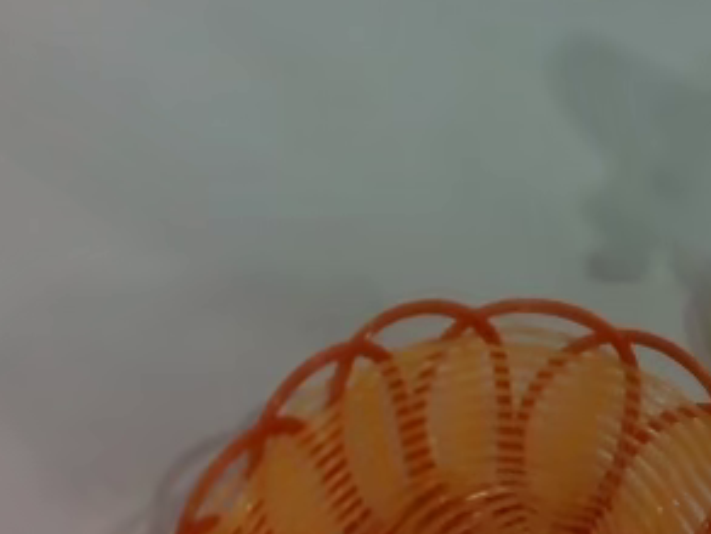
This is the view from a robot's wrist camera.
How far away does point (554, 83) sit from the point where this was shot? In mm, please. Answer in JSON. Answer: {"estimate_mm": 496}
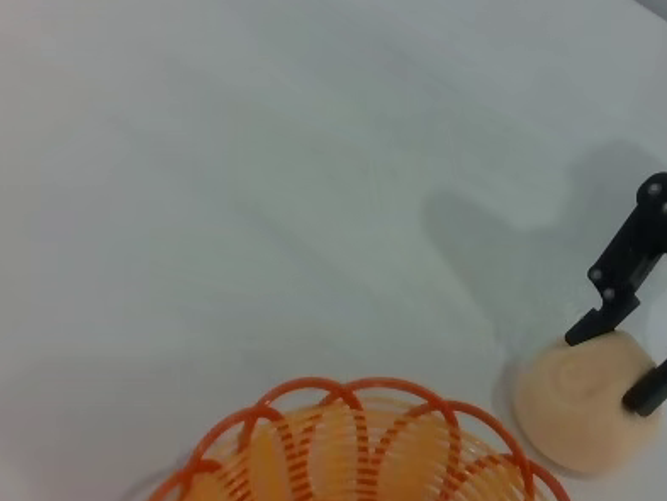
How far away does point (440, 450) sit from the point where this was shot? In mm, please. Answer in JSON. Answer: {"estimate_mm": 363}
